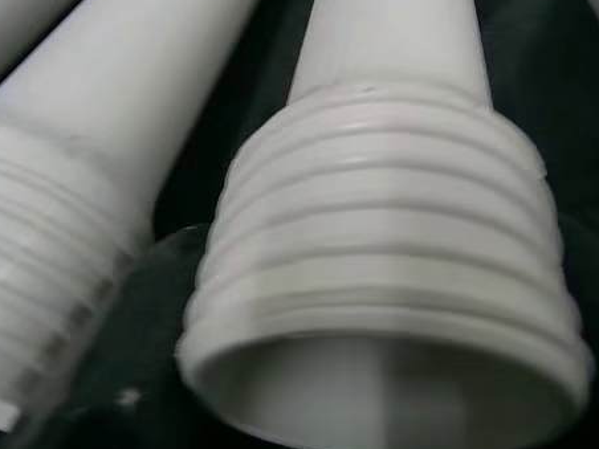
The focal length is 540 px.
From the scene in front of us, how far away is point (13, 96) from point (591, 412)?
8.9cm

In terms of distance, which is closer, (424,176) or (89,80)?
(424,176)

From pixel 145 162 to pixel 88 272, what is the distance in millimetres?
20

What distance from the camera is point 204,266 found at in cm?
6.2

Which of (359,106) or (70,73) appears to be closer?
(359,106)

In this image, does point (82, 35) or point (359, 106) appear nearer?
point (359, 106)

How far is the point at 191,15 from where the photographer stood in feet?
0.333

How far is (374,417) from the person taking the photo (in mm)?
68

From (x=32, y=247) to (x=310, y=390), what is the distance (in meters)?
0.037

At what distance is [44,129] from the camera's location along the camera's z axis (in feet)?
0.245

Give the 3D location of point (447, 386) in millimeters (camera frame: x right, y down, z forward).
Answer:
(18, 19, 65)

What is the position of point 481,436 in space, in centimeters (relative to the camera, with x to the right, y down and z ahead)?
(2.2, 2.5, 6.5)

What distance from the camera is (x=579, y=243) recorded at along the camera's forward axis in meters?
0.064

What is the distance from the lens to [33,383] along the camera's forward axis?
0.063m

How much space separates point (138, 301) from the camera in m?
0.064

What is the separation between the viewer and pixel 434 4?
83 mm

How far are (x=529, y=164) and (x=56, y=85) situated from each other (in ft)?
0.229

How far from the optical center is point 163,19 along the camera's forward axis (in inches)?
3.85

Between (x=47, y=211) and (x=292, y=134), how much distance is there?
0.031 meters

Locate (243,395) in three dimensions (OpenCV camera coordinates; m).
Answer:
(-0.006, 0.020, 0.065)

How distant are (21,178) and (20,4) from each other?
53 mm
